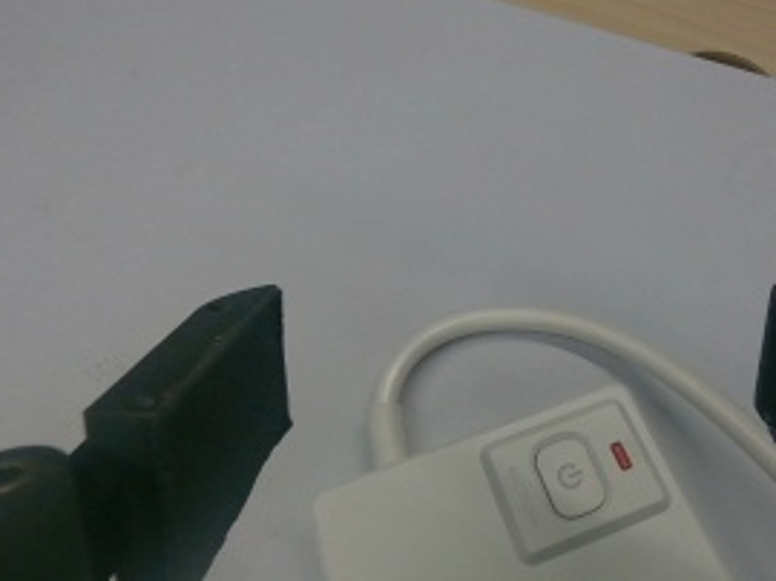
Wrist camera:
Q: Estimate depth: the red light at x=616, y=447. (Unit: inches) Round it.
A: approx. 6 inches
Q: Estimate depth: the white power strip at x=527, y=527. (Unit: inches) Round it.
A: approx. 6 inches
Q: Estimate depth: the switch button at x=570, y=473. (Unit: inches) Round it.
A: approx. 6 inches
